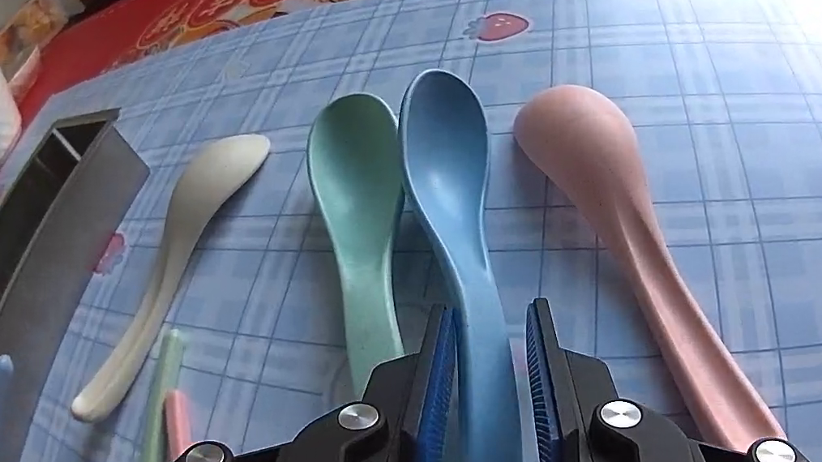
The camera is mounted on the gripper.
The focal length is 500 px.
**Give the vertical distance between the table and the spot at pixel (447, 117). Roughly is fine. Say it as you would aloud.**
twenty millimetres

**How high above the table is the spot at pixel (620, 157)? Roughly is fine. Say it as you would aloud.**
seventeen millimetres

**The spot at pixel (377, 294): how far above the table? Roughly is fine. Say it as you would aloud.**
nineteen millimetres

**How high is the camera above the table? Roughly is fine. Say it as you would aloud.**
one hundred twenty-seven millimetres

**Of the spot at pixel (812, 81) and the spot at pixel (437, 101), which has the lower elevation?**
the spot at pixel (812, 81)

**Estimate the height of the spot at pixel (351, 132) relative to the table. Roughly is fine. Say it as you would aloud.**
seventeen millimetres

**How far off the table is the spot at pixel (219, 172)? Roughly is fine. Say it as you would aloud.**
fifteen millimetres

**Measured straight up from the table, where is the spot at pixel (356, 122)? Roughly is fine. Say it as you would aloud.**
eighteen millimetres

